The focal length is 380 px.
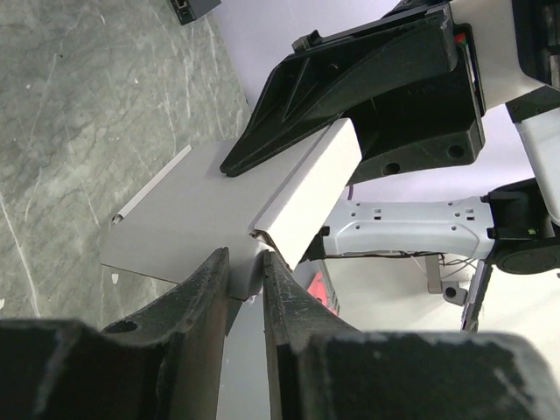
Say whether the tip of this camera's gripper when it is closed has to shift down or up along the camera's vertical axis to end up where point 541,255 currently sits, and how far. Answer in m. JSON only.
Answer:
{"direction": "down", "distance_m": 0.031}

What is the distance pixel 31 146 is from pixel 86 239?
0.090 m

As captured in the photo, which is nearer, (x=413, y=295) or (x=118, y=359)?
(x=118, y=359)

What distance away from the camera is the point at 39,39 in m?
0.310

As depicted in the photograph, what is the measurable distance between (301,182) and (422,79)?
8.8 centimetres

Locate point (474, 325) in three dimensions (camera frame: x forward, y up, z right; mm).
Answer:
(707, -214, 357)

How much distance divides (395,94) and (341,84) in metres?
0.040

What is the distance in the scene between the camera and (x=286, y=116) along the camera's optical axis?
199 mm

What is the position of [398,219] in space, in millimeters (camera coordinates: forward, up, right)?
(465, -11, 143)

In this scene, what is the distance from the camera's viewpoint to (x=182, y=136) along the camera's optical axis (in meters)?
0.486

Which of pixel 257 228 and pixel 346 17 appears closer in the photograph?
pixel 257 228

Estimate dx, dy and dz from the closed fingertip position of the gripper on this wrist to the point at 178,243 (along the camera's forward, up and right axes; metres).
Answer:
(0.026, 0.003, -0.034)

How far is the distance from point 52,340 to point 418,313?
47.89 inches

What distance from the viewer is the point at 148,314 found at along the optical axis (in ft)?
0.268

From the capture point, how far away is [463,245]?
0.451 m

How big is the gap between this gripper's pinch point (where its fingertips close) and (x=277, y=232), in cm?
1.6

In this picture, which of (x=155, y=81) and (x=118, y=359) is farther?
(x=155, y=81)

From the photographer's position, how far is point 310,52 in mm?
209

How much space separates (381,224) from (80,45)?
0.377m

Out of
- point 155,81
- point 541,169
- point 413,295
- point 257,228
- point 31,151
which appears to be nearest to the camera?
point 257,228

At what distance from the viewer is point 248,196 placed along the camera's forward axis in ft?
0.569

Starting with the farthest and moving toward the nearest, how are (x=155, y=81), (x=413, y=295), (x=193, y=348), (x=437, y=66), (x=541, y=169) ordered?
(x=413, y=295)
(x=155, y=81)
(x=541, y=169)
(x=437, y=66)
(x=193, y=348)

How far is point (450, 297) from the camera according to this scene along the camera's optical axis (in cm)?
89.6

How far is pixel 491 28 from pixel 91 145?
0.324 m

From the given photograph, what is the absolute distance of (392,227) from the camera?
1.522ft

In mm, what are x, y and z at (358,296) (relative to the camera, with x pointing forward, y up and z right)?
(1143, -259, 233)

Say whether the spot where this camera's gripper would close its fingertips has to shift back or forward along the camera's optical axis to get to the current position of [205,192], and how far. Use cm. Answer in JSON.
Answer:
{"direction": "forward", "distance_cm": 4.8}
